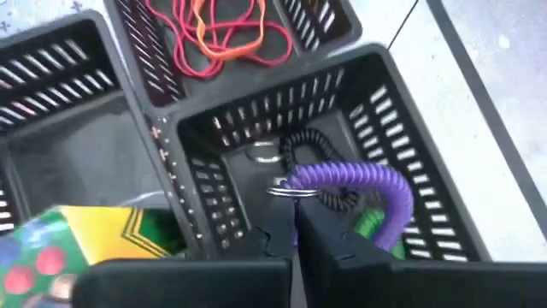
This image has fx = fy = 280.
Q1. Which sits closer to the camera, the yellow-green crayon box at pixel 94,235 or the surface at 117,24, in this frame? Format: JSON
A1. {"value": "yellow-green crayon box at pixel 94,235"}

